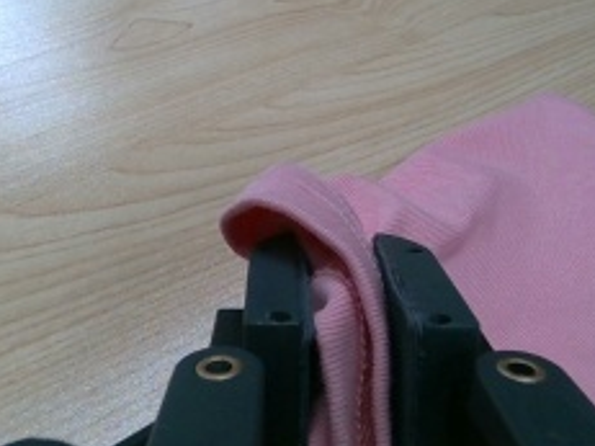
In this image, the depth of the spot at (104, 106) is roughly 7 in.
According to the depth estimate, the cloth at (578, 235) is 5 in from the camera.
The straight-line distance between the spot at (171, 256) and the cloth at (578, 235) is 4 in.
